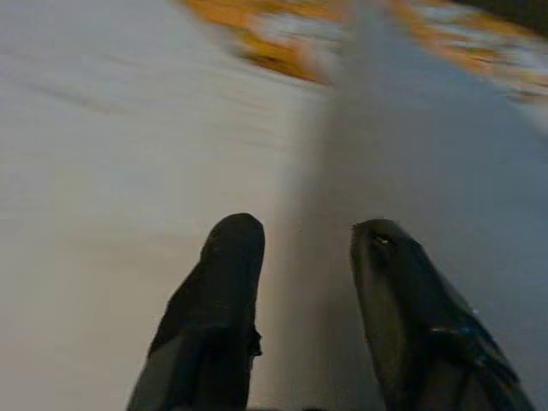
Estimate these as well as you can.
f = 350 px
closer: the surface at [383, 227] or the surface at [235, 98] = surface at [383, 227]
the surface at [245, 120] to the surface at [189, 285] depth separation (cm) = 41.3
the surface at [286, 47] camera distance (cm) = 58.6
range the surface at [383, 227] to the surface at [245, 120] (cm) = 41.9
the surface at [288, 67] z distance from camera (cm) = 58.7
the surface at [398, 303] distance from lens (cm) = 6.9
